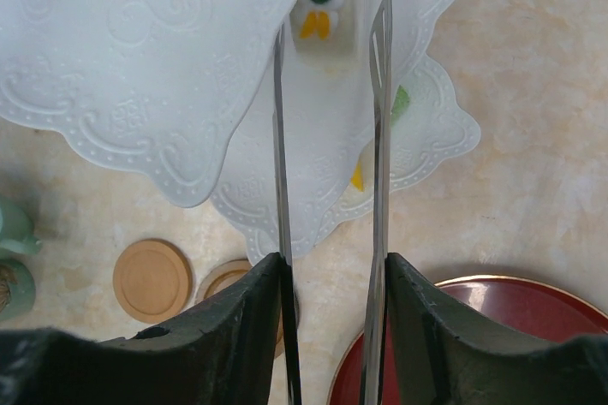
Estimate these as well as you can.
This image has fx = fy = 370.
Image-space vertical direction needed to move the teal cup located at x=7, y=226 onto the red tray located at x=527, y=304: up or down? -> Down
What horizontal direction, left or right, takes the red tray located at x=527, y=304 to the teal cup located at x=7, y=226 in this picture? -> Left
